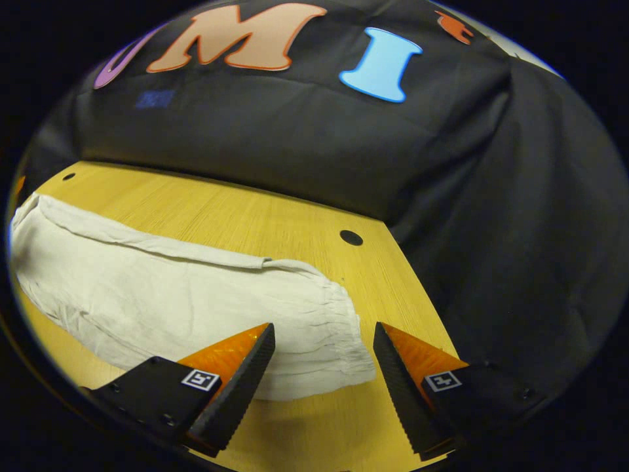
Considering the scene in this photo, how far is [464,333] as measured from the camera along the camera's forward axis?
0.415 m

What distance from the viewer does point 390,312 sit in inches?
11.66

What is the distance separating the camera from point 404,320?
11.34 inches

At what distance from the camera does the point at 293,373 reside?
6.39 inches

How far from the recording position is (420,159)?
0.482 meters

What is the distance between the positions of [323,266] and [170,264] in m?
0.238

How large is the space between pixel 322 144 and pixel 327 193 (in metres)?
0.146

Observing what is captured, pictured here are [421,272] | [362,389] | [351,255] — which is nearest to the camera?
[362,389]

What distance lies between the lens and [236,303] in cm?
22.1

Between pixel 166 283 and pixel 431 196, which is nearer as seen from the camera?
pixel 166 283

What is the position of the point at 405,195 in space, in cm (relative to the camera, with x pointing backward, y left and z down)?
(-55.3, -25.9, -13.4)

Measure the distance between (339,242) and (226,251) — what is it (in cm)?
23.7

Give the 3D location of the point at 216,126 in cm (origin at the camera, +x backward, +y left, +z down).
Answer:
(-38.0, 22.3, -28.0)

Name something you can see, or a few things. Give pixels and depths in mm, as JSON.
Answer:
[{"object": "waist", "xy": [330, 327], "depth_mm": 233}, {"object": "table", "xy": [246, 216], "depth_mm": 410}]

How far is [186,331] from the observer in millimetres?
163

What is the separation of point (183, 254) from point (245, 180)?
0.308 metres

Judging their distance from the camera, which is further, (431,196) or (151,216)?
(431,196)

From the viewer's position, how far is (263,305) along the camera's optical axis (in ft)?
0.766
